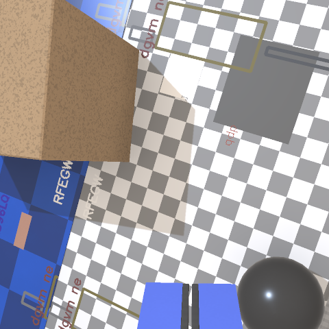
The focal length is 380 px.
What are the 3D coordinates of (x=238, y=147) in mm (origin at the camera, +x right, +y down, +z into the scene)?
(47, -11, 241)

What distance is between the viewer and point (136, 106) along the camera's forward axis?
0.267 meters

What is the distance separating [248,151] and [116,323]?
15.1 cm

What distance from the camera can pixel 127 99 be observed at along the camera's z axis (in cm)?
25.6

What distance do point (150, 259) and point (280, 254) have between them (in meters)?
0.087

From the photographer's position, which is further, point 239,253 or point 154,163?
point 154,163

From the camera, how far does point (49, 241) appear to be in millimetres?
292

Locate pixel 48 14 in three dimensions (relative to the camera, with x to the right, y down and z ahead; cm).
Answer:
(-5.3, -6.9, 18.0)

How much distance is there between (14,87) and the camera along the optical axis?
0.187 meters

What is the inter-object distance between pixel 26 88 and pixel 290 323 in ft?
0.558

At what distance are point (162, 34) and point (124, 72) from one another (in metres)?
0.039

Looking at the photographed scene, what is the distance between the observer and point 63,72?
0.191 metres

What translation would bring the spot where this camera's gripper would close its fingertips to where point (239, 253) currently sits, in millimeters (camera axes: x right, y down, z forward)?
(39, 10, 115)

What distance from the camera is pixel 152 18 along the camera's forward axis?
26.3cm

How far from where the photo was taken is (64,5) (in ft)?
0.613

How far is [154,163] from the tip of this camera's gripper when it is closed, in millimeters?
145

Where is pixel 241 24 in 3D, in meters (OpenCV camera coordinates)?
(0.049, -0.089, 0.241)

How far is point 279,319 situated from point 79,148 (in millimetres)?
135

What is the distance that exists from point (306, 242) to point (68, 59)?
0.168 meters

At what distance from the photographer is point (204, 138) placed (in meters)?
0.249

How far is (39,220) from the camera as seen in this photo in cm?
29.5
